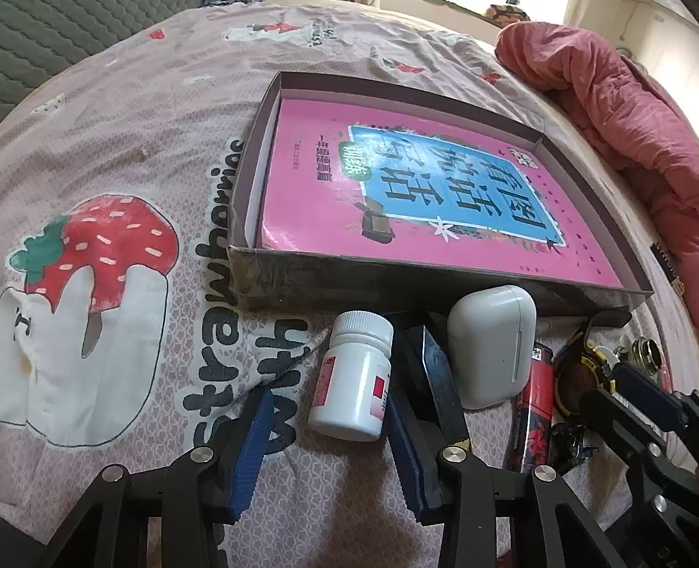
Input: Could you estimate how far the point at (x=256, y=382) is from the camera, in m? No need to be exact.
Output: About 0.11 m from the camera.
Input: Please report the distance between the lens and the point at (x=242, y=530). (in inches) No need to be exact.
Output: It's about 3 in away.
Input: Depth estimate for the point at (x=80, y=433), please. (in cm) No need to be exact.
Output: Its depth is about 8 cm.
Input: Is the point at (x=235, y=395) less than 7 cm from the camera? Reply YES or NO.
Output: NO.
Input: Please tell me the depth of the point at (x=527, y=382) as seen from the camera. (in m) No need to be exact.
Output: Looks like 0.14 m.
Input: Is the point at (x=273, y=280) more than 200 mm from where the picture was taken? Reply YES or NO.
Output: NO.
